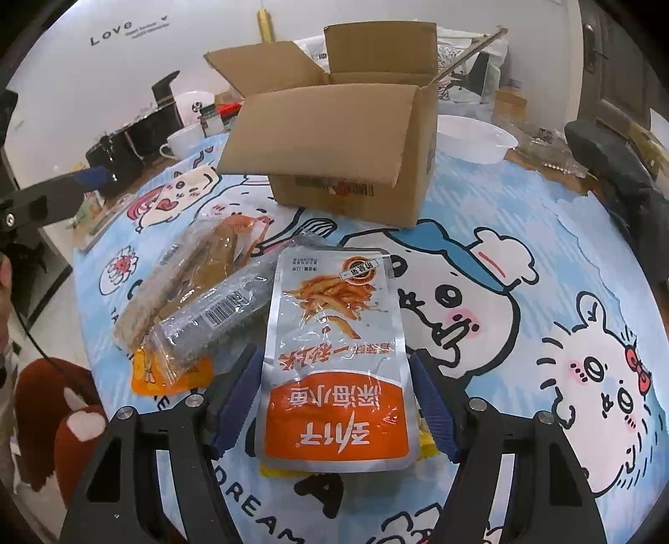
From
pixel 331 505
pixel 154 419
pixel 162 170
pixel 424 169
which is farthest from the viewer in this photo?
pixel 162 170

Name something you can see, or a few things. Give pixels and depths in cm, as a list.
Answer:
- silver-and-orange fish snack pouch [335, 356]: 11.0 cm

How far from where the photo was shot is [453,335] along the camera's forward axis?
13.8 cm

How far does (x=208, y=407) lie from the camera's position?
0.229ft

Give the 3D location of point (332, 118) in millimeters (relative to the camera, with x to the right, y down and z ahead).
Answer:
(-1, -95, 125)

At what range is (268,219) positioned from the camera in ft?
0.762

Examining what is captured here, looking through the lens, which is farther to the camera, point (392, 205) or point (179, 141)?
point (179, 141)

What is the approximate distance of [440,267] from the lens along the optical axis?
0.171 metres

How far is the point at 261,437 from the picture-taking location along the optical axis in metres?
0.089

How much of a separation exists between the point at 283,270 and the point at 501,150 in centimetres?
31.7

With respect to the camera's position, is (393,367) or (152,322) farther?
(152,322)

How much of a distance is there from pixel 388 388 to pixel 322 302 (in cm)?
5.4

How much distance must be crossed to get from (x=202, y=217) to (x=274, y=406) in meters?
0.239

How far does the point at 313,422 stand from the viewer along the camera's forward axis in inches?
3.62

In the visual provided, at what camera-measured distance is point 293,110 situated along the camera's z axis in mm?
135

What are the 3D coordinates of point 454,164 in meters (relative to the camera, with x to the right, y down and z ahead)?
(0.151, -0.152, 0.273)

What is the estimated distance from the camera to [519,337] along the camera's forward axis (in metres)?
0.128
